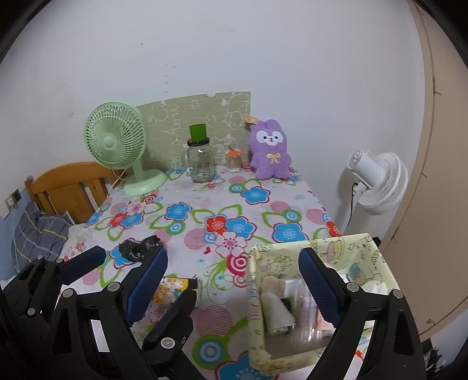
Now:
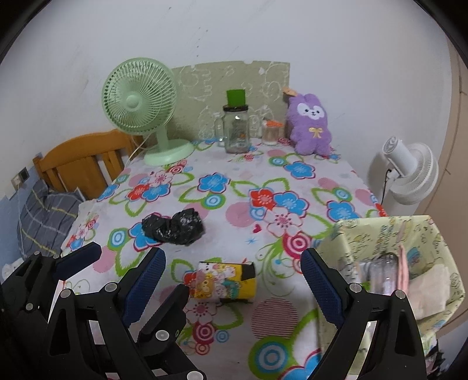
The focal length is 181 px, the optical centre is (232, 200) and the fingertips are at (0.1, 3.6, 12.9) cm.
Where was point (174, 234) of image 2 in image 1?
[142, 256]
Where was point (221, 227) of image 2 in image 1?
[179, 249]
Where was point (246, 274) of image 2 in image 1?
[190, 286]
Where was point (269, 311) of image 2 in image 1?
[210, 315]
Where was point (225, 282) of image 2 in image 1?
[175, 291]
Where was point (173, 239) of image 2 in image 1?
[141, 259]
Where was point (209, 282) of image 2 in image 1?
[164, 291]
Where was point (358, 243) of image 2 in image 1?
[280, 263]
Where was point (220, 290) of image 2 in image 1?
[170, 297]
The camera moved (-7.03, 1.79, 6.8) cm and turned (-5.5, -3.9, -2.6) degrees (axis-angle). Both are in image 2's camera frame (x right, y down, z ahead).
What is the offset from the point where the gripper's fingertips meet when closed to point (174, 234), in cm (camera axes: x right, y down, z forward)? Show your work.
In image 1: (142, 256)
Lens distortion: too large to triangulate
Depth: about 26.3 cm
Right of the camera: about -8.9 cm
Down from the camera: about 5.3 cm
From the fingertips = (right, down, depth) - fingertips = (-8.9, 5.3, 26.3) - (0.1, 3.6, 12.9) = (-9.0, 1.7, 13.4) cm
Between the fingers? no
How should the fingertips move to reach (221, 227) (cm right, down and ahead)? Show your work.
In image 1: (179, 249)
Lens distortion: too large to triangulate
Depth: about 29.9 cm
Right of the camera = (x - centre x) * depth / focal length = (221 - 232) * 29.9 / 181 = -1.8 cm
Down from the camera = (y - centre y) * depth / focal length = (227 - 200) * 29.9 / 181 = 4.5 cm
From the fingertips = (right, down, depth) - fingertips = (-1.8, 4.5, 29.9) - (0.1, 3.6, 12.9) = (-1.9, 0.9, 17.0) cm
Between the fingers? no
